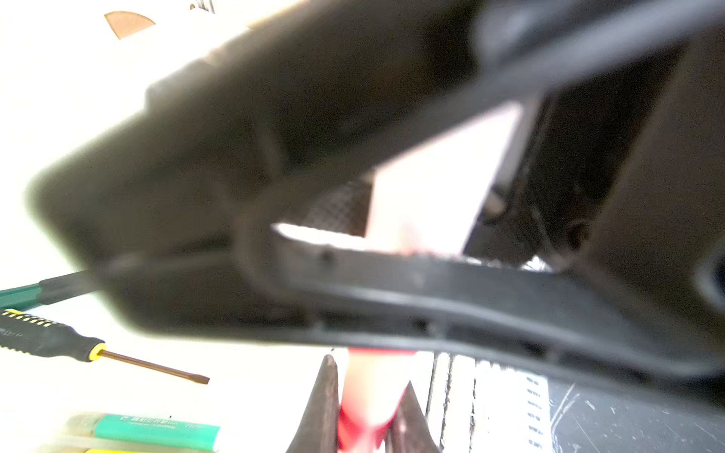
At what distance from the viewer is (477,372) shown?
0.28m

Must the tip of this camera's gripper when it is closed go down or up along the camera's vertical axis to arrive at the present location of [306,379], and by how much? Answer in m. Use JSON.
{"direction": "down", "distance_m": 0.091}

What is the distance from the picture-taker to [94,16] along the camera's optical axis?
467mm

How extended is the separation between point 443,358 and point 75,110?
0.61 meters

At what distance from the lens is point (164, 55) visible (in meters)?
0.49

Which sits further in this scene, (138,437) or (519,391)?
(519,391)

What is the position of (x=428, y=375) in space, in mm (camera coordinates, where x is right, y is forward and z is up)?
(71, 271, -149)

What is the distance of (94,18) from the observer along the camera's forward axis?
0.47m

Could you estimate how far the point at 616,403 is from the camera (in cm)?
28.9

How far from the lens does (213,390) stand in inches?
9.19

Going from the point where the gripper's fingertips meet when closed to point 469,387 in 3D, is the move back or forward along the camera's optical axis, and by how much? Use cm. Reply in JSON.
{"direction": "forward", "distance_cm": 17.7}

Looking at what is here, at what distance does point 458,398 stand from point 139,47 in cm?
75.6

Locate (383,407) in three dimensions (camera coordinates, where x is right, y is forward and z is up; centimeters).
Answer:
(0.5, 6.1, -4.1)

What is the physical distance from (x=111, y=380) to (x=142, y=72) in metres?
0.48

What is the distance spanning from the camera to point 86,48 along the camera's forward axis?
0.47 meters

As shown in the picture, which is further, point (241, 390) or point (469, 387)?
point (469, 387)

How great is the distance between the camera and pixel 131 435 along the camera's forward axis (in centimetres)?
20.1

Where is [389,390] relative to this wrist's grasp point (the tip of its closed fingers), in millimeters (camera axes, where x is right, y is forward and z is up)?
(7, -34, 14)

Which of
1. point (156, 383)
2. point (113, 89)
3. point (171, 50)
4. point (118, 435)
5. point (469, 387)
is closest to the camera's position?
point (118, 435)

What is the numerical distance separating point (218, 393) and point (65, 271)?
0.673 ft

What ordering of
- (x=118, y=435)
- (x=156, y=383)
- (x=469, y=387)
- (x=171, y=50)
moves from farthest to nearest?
1. (x=171, y=50)
2. (x=469, y=387)
3. (x=156, y=383)
4. (x=118, y=435)

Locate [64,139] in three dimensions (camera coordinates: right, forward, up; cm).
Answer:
(-41.1, 34.8, 11.2)

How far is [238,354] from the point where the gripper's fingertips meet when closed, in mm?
211

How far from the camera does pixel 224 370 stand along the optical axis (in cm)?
24.3

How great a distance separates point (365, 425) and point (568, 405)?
0.34 meters

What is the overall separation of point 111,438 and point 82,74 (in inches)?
20.77

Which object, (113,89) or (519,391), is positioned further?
(113,89)
